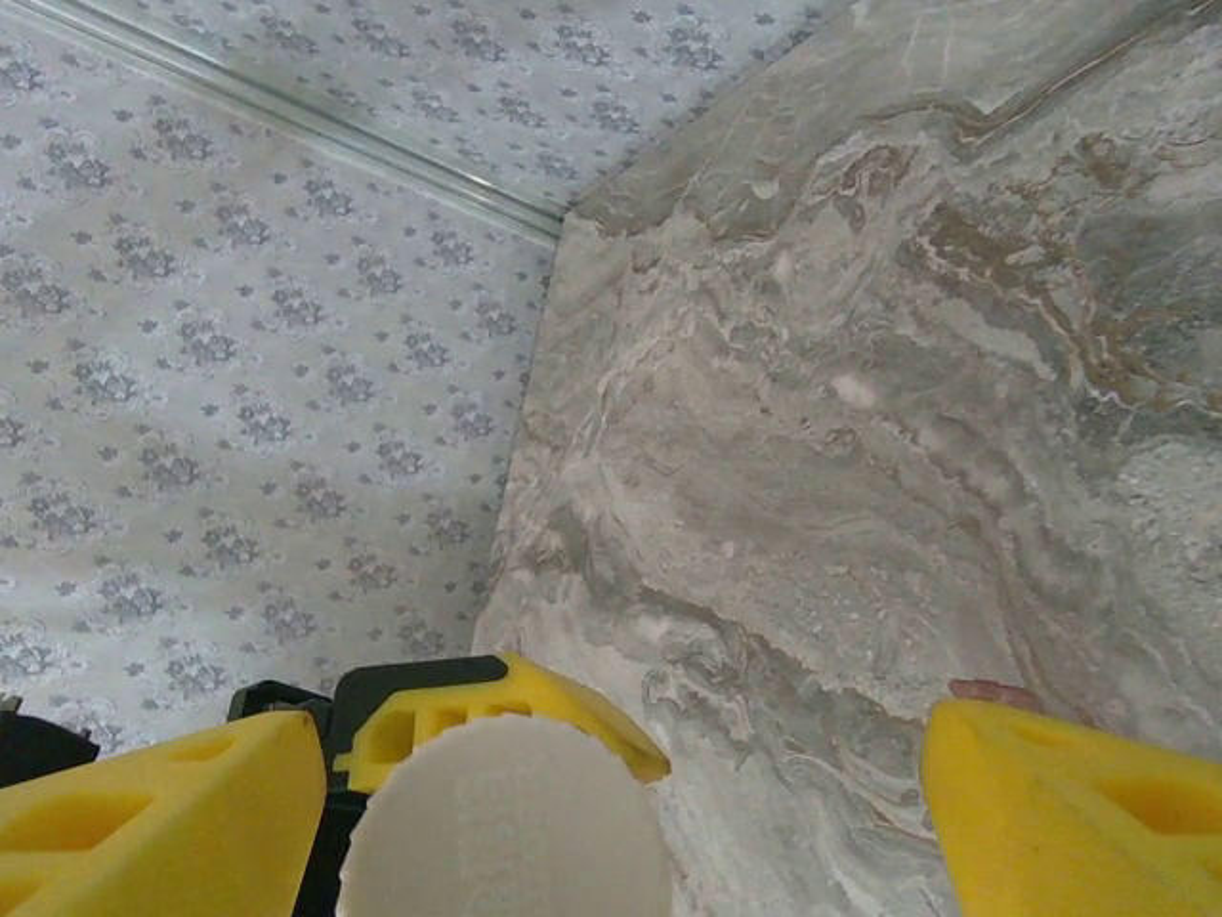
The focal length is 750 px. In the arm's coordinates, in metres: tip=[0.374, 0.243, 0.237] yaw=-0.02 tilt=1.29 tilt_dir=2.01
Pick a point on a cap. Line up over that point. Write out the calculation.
Cap: pixel (506, 822)
Going straight down, the gripper lands at: (622, 741)
Gap right in the picture ≈ -0.001 m
Gap up in the picture ≈ -0.011 m
Picture right, in the arm's axes = (cos(yaw), sin(yaw)) = (cos(-0.02), sin(-0.02)) = (1.000, -0.020)
Picture up, in the arm's axes = (-sin(yaw), cos(yaw)) = (0.020, 1.000)
Move = gap right · picture right + gap up · picture up = -0.001 · (1.000, -0.020) + (-0.011) · (0.020, 1.000) = (-0.001, -0.011) m
New position = tip + move = (0.374, 0.243) + (-0.001, -0.011) = (0.373, 0.232) m
Distance to move = √((-0.001)² + (-0.011)²) = 0.011 m
Already lined up (within 0.02 m)? 0.011 < 0.02, so yes
